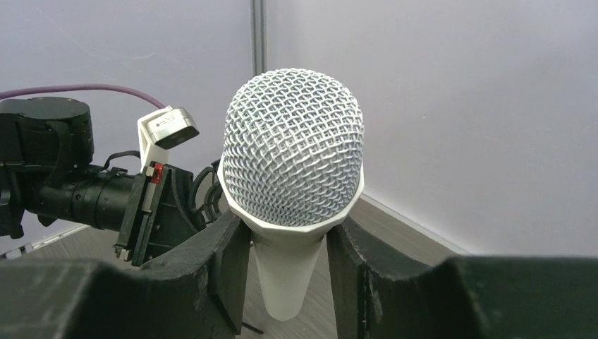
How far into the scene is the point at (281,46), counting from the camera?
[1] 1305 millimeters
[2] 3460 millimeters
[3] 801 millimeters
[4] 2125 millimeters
[3]
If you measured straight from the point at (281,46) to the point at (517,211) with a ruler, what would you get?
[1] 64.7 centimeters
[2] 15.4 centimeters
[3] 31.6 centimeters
[1]
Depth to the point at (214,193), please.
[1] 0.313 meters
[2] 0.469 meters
[1]
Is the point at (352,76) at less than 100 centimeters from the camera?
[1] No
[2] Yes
[2]
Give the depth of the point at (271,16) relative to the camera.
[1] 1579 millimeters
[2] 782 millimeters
[2]
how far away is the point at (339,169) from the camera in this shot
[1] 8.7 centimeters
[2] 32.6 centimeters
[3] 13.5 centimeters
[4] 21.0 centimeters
[1]
